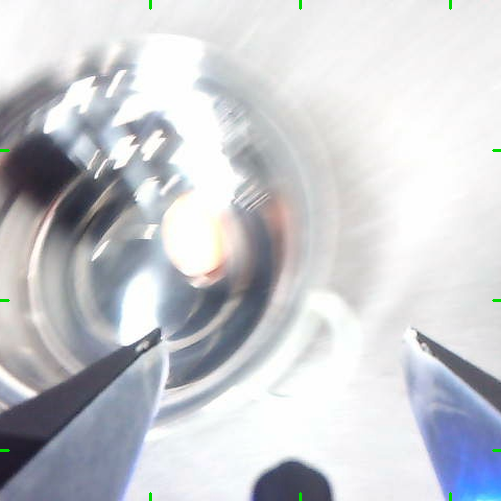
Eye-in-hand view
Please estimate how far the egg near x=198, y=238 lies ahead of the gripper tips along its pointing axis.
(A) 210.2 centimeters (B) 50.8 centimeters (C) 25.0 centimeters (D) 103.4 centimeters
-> (C)
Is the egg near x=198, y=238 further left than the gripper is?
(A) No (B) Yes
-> (B)
